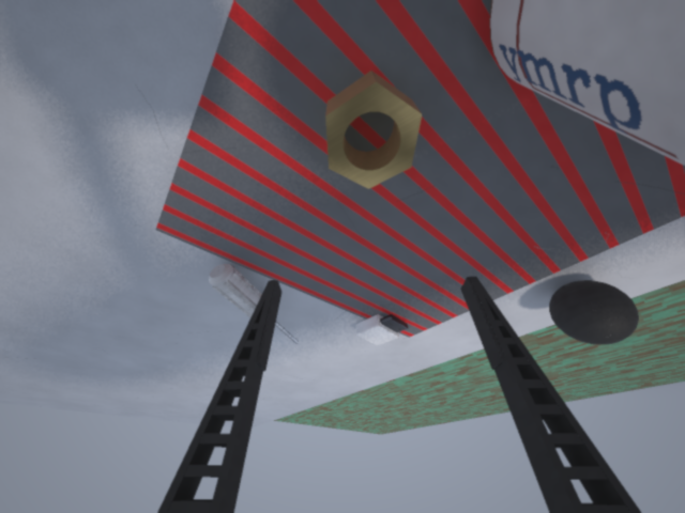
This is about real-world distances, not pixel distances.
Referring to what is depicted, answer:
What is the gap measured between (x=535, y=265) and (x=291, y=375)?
11.71 inches

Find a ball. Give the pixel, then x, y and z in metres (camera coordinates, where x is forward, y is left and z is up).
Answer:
(593, 312), at (0.152, -0.155, -0.035)

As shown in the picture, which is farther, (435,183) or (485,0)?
(435,183)

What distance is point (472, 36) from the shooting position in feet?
0.26

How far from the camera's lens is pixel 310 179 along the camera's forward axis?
117mm

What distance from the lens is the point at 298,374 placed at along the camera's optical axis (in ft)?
1.06

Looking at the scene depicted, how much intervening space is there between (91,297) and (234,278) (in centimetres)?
13.3

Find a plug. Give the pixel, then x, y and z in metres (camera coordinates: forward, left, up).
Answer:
(380, 328), at (0.204, -0.031, -0.060)

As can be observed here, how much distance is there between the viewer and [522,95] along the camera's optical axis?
93 millimetres

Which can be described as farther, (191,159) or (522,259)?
(522,259)

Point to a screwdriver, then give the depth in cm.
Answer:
(239,291), 15.8 cm

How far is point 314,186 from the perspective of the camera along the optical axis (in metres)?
0.12

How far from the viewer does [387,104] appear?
0.260 feet

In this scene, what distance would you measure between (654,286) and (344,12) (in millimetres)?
275

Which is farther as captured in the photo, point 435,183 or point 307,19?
point 435,183

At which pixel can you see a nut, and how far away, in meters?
(391, 151), 0.097 meters

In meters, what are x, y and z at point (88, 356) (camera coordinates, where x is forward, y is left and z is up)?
(0.276, 0.286, -0.112)

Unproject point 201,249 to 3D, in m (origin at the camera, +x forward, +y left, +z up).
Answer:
(0.152, 0.087, 0.004)

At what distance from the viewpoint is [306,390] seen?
0.38 m

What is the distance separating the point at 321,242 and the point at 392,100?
8.5 cm

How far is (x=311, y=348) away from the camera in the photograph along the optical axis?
0.26 metres
